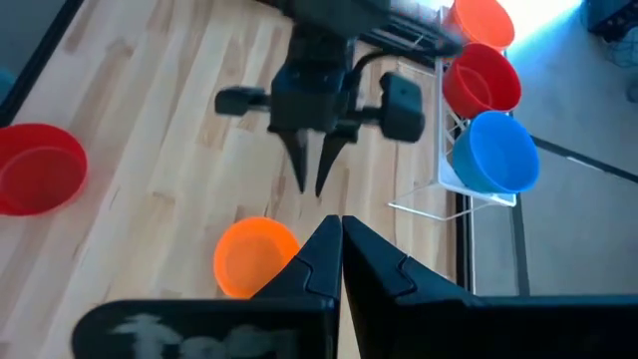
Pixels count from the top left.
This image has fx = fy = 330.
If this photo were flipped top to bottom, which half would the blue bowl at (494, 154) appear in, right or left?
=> Right.
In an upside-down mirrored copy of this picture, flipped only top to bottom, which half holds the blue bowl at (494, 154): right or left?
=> Right.
